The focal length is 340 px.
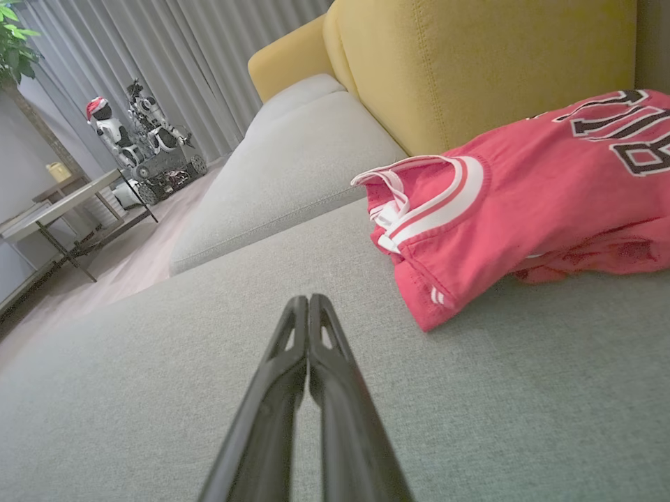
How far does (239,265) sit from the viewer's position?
438 millimetres

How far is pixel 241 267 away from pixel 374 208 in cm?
19.2

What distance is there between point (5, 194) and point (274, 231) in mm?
3034

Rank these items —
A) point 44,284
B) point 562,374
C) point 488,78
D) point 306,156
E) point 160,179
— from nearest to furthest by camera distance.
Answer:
point 562,374
point 488,78
point 306,156
point 44,284
point 160,179

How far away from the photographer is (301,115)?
1.32 meters

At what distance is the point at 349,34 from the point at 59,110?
3.79 m

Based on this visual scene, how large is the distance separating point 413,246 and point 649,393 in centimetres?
13.4

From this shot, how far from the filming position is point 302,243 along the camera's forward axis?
16.33 inches

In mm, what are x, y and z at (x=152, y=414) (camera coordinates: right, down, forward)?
(-155, 139, 269)

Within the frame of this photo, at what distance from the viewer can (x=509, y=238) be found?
0.639ft

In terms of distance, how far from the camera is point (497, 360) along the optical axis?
206mm

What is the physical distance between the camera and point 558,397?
0.588 ft

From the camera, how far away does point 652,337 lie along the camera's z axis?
0.612ft

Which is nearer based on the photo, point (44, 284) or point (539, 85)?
point (539, 85)

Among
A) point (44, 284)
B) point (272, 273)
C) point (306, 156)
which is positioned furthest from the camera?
point (44, 284)

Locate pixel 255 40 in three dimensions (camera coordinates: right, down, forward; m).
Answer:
(-0.757, -1.987, 3.317)

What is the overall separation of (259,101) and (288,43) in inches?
42.03

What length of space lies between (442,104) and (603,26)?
21.7 cm

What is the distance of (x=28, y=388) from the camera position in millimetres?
405

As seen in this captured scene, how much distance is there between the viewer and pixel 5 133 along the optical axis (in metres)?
2.61

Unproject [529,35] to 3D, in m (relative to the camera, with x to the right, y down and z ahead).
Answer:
(0.253, -0.282, 0.483)

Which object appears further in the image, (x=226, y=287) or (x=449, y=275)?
(x=226, y=287)

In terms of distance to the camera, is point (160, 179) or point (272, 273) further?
point (160, 179)
